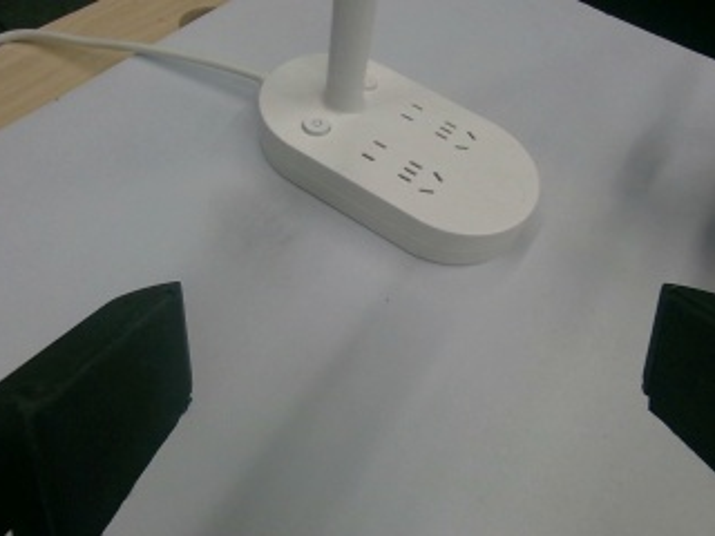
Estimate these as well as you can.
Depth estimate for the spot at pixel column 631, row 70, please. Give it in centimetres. 40.5
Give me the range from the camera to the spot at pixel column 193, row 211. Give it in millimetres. 277
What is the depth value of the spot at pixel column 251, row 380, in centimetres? 23.0
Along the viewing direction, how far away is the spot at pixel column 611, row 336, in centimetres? 26.6
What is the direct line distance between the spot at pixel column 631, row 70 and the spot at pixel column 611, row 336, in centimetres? 26.6
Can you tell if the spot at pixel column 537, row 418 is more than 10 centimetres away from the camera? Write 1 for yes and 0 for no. 1
